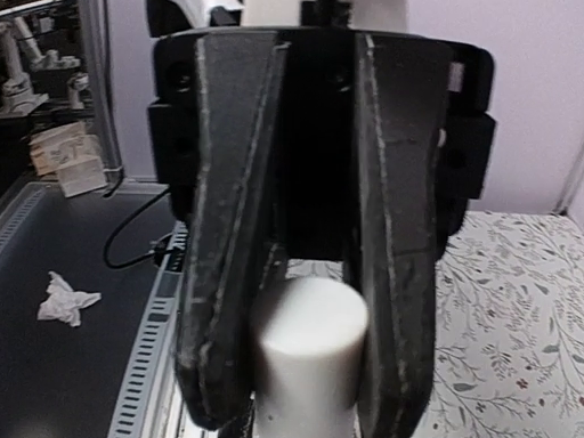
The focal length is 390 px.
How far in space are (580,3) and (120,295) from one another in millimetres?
954

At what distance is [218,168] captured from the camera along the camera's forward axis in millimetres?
61

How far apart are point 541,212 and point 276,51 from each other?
3.137ft

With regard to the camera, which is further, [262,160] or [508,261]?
[508,261]

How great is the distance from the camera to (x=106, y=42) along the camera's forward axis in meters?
0.593

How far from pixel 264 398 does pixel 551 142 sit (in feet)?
2.879

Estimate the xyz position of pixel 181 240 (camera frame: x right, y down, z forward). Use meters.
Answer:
(-0.184, 0.035, 0.633)

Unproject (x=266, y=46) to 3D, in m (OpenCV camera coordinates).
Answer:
(-0.005, -0.036, 0.076)

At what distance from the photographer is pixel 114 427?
374 mm

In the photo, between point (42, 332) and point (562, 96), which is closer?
point (42, 332)

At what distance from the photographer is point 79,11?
0.543 metres

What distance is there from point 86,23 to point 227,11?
19.35 inches

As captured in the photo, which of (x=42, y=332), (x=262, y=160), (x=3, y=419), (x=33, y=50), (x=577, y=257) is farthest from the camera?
(x=33, y=50)

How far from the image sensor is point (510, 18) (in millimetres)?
558

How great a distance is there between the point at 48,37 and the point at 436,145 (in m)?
0.939

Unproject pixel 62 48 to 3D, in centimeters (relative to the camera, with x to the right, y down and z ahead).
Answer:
(-69.5, -51.0, 95.4)

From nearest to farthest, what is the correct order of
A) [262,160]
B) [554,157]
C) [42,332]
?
[262,160] → [42,332] → [554,157]

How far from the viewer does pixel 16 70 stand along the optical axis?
967 millimetres

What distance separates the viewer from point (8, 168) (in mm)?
2311

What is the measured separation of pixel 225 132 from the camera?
65 mm

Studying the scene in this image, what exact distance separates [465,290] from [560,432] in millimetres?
271

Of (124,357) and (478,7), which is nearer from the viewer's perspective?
(124,357)

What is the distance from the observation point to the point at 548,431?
37.0cm
